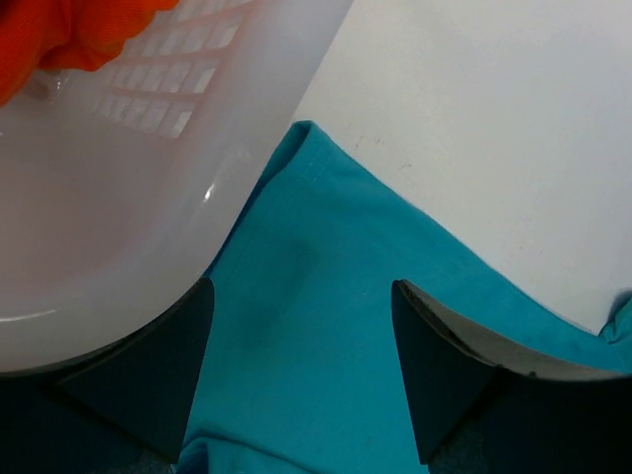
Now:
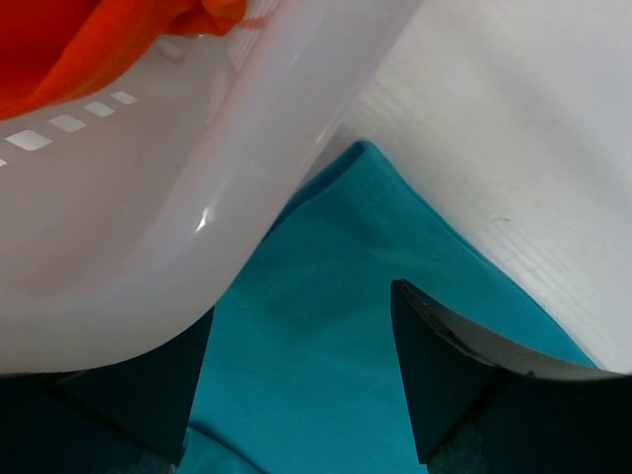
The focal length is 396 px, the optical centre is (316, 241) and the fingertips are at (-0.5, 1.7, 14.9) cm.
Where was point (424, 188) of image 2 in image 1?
[354, 153]
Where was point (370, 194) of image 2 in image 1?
[315, 171]
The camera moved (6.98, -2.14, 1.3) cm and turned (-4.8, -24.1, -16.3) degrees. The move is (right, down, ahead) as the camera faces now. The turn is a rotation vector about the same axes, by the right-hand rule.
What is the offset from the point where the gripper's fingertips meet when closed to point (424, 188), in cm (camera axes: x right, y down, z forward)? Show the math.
In image 1: (354, 153)
Lens distortion: small
Without the rotation = (354, 153) rotated by (4.8, 24.1, 16.3) degrees = (577, 144)
Parallax in x = 577 − 424 = 153 px
Pixels from centre = 577 − 316 = 261 px
Depth = (focal length × move right − pixels from centre × move ahead) ÷ parallax = (396 × 6.98 − 261 × 1.3) ÷ 153 = (2764.08 − 339.3) ÷ 153 = 2424.78 ÷ 153 = 15.8 cm
Right of the camera = (x − centre x) × depth ÷ focal length = (424 − 316) × 15.8 ÷ 396 = 4.3 cm
Down from the camera = (y − centre y) × depth ÷ focal length = (188 − 241) × 15.8 ÷ 396 = -2.1 cm
From the fingertips = (right, down, depth) − fingertips = (4.3, -2.1, 15.8) − (-0.5, 1.7, 14.9) = (4.8, -3.8, 0.9) cm
Is that point where the fingertips would close? no
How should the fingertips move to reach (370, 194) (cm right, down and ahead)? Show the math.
In image 1: (315, 171)
Lens distortion: small
Without the rotation = (315, 171) rotated by (4.8, 24.1, 16.3) degrees = (520, 155)
Parallax in x = 520 − 370 = 150 px
Pixels from centre = 520 − 316 = 204 px
Depth = (focal length × move right − pixels from centre × move ahead) ÷ parallax = (396 × 6.98 − 204 × 1.3) ÷ 150 = (2764.08 − 265.2) ÷ 150 = 2498.88 ÷ 150 = 16.7 cm
Right of the camera = (x − centre x) × depth ÷ focal length = (370 − 316) × 16.7 ÷ 396 = 2.3 cm
Down from the camera = (y − centre y) × depth ÷ focal length = (194 − 241) × 16.7 ÷ 396 = -2.0 cm
From the fingertips = (right, down, depth) − fingertips = (2.3, -2.0, 16.7) − (-0.5, 1.7, 14.9) = (2.8, -3.7, 1.8) cm
Is that point where the fingertips would close? no
